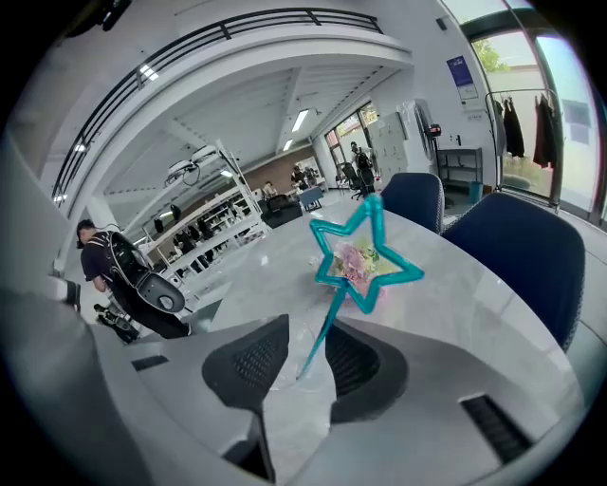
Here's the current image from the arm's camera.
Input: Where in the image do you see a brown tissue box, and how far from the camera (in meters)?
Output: not in frame
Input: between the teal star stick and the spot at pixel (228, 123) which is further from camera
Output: the spot at pixel (228, 123)
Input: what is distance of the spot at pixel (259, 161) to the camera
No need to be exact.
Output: roughly 4.8 m
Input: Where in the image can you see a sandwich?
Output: not in frame
